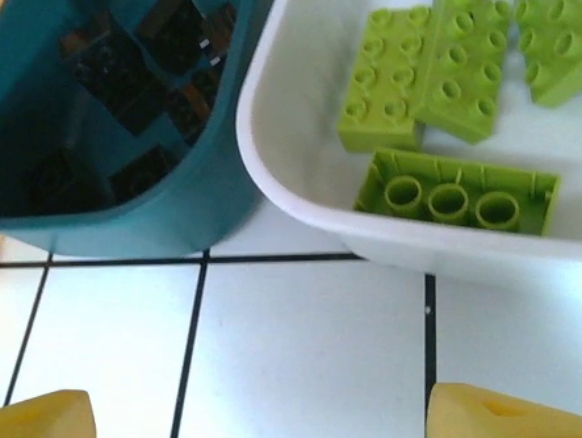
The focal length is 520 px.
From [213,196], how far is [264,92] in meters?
0.044

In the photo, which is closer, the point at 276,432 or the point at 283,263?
the point at 276,432

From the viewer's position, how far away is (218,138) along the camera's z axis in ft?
0.595

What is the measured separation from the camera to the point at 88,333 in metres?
0.244

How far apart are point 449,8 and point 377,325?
0.433 feet

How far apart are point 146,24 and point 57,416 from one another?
24.5 centimetres

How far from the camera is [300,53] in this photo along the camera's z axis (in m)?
0.207

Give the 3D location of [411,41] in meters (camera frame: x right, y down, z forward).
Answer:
(0.051, -0.075, 0.224)

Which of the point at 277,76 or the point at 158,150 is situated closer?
the point at 277,76

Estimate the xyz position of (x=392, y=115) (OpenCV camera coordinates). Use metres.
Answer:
(0.040, -0.041, 0.209)

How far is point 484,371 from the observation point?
0.591 ft

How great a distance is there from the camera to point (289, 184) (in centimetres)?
19.0

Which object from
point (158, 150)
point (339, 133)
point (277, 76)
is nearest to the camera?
point (277, 76)

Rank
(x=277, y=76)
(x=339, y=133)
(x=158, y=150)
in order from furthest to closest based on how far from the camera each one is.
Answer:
(x=158, y=150), (x=339, y=133), (x=277, y=76)

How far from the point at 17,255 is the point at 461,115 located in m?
0.243

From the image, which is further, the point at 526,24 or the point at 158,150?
the point at 158,150

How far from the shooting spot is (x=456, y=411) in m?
0.083

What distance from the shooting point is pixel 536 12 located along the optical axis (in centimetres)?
20.6

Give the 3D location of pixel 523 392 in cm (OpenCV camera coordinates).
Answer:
(7.5, 5.6, 17.3)

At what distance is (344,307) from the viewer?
20.6cm

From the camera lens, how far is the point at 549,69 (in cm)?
20.0

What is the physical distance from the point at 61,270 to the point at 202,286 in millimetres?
90

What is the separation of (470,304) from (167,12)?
0.209m
